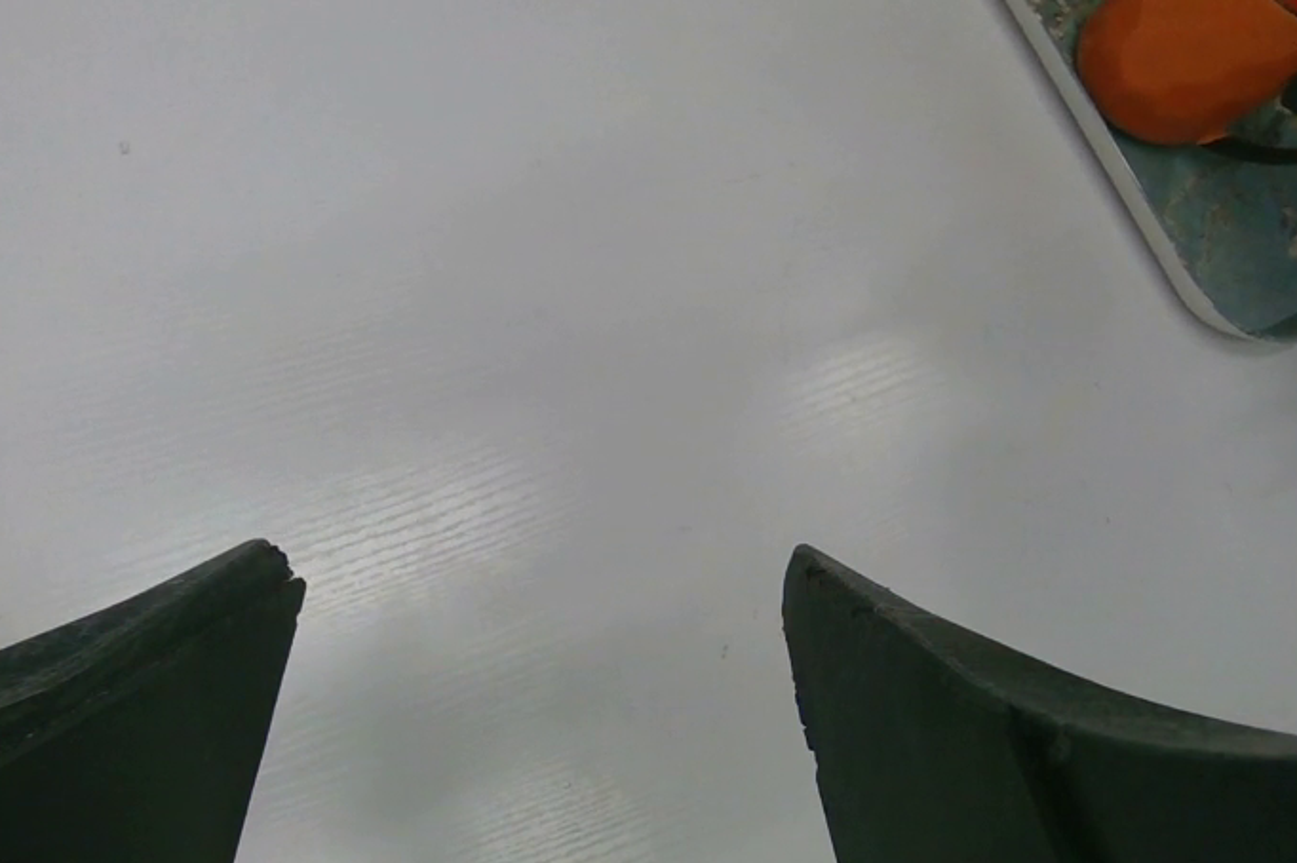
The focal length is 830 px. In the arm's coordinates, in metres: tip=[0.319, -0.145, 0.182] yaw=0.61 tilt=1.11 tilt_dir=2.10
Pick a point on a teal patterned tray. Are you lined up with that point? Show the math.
Teal patterned tray: pixel (1246, 227)
Where the gripper would land if lowered straight down: (488, 603)
Error right in the picture ≈ 0.363 m
Error up in the picture ≈ 0.183 m
Picture right, in the arm's axes = (cos(yaw), sin(yaw)) = (cos(0.61), sin(0.61)) = (0.820, 0.573)
Picture up, in the arm's axes = (-sin(yaw), cos(yaw)) = (-0.573, 0.820)
Move = error right * picture right + error up * picture up = 0.363 * (0.820, 0.573) + 0.183 * (-0.573, 0.820) = (0.193, 0.358) m
Target = tip + move = (0.319, -0.145) + (0.193, 0.358) = (0.512, 0.213) m
Distance to move = sqrt(0.193^2 + 0.358^2) = 0.407 m
Lined up (within 0.02 m)? 0.407 >= 0.02, so no
